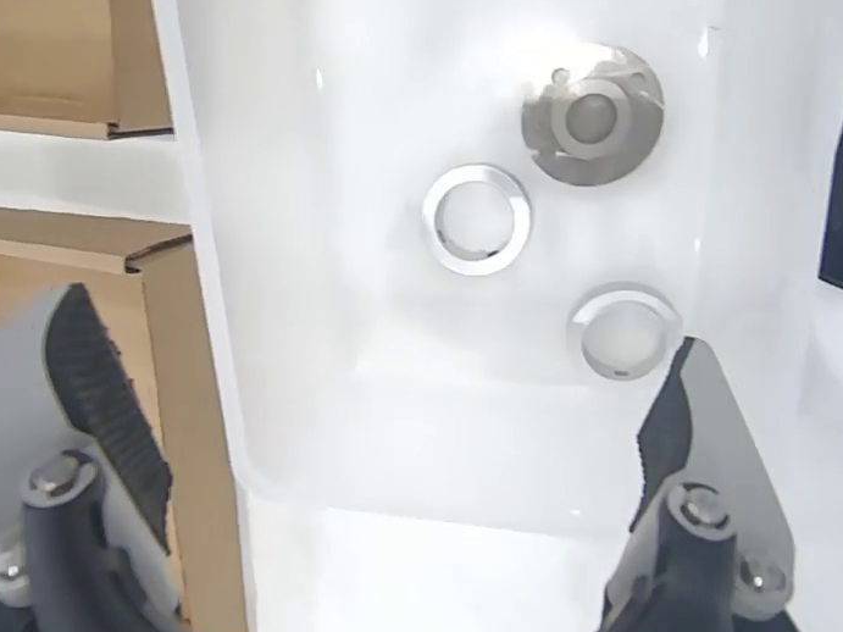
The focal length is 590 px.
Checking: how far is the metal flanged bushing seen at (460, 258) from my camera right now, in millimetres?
272 millimetres.

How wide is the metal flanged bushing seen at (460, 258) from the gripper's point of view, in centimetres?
4.8 centimetres.

